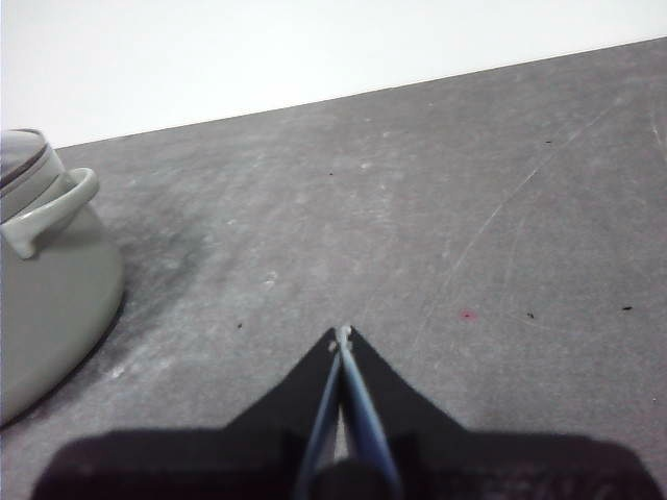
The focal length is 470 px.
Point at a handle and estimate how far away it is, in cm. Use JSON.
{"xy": [26, 226], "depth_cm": 26.8}
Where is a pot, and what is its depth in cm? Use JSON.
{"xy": [60, 263], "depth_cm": 30.1}
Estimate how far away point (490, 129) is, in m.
0.519
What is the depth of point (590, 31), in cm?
65.9
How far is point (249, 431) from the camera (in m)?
0.057
